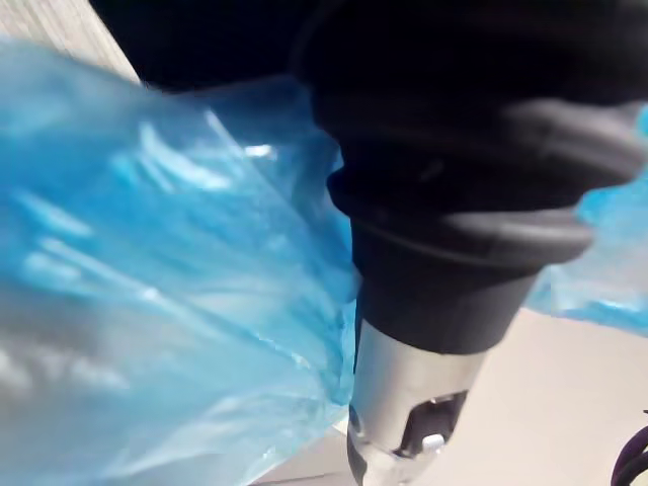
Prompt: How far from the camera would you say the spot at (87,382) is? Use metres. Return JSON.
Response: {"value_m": 0.126}

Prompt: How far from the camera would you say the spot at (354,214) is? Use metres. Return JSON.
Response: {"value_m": 0.082}

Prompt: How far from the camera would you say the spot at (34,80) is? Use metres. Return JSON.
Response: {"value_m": 0.113}

